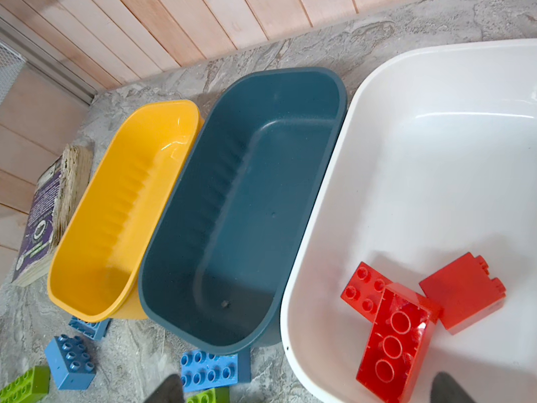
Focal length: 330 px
[request] If a claw at its widest opening fit the blue brick @ (67,357) with no room to spare, could it pick up the white container @ (470,162)?
[reply] No
[request] Suppose the blue brick @ (67,357) gets the label 'smaller item' and the white container @ (470,162) gets 'larger item'. Is that labeling mistaken?
[reply] No
[request] Shove the blue brick @ (67,357) away from the smaller red lego @ (460,286): does it go left or right in this picture?
[reply] Left
[request] To switch this shot from landscape to portrait, suppose you rotate it a quarter turn to the right, clockwise. Would the blue brick @ (67,357) then sit above or below the smaller red lego @ (460,286)?
[reply] Above
